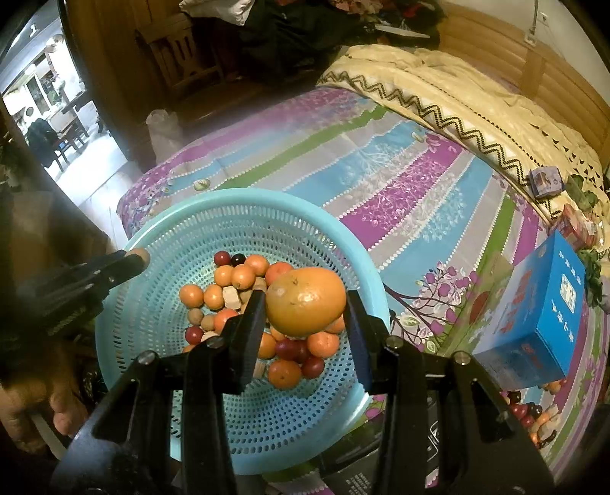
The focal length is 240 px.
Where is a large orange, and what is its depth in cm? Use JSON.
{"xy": [307, 301], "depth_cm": 10.5}
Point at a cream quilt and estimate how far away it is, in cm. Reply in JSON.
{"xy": [458, 99], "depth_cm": 57.2}
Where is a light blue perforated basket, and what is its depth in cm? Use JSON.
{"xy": [153, 244], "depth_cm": 28.6}
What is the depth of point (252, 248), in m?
0.37
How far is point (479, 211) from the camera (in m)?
0.40
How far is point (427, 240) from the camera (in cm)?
37.6
